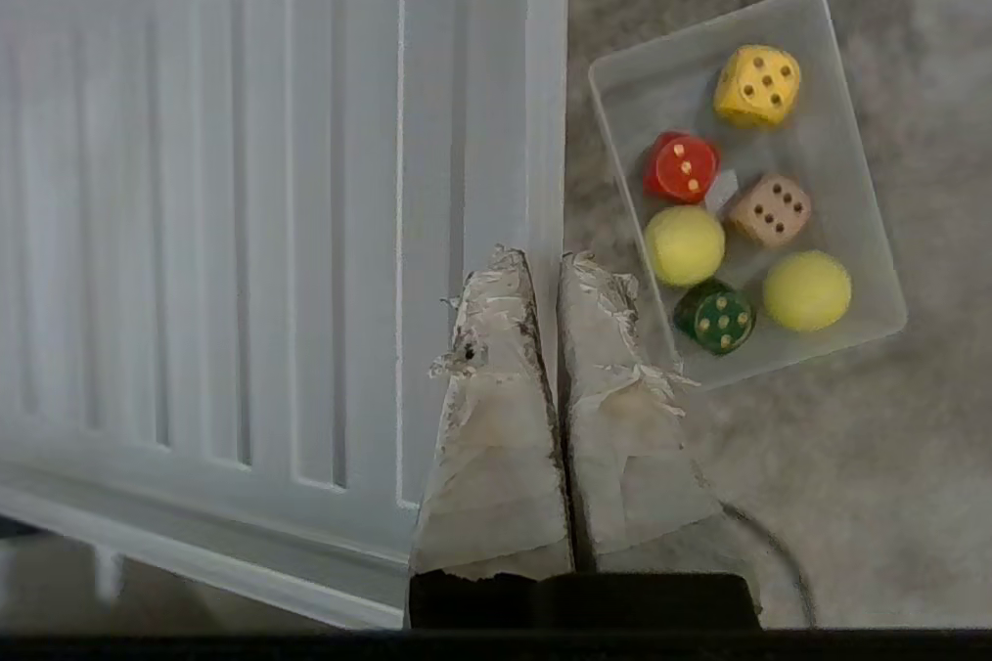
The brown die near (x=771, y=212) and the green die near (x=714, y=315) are 92 mm apart.
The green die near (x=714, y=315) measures 60 mm across.
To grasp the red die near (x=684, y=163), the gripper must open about 53 mm.
